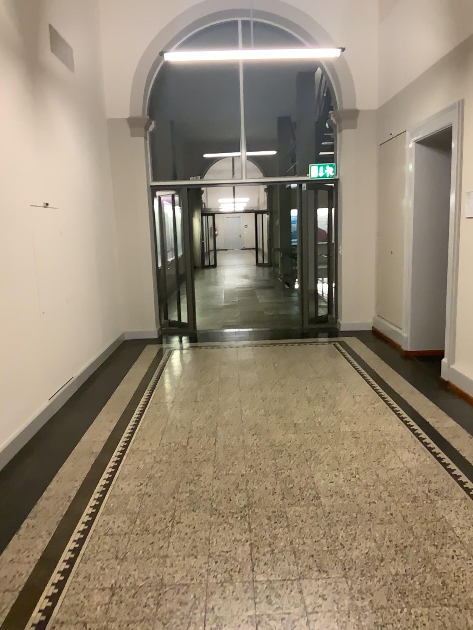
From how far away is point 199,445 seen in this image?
3.65m

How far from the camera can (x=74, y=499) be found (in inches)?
117

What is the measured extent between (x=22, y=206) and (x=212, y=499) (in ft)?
8.32

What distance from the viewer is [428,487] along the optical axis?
2.99 metres

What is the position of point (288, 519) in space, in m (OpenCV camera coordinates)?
(0.27, 1.09, 2.70)

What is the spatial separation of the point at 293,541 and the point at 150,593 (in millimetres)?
714

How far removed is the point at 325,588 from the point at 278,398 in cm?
241

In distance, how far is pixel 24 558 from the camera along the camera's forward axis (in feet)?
8.06

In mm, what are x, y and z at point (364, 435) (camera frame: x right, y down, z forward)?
(918, 908, 3729)

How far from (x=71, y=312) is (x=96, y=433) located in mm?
1492

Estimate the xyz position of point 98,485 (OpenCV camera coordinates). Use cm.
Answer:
(-82, 106, 313)

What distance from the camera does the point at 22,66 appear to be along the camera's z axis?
4.07m

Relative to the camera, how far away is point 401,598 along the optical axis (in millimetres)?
2123

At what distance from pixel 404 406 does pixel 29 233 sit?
3268mm

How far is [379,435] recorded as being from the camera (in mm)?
3721

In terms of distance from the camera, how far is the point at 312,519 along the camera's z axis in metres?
2.70

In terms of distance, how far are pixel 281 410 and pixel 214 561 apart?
1972 millimetres

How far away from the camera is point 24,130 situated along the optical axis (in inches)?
158
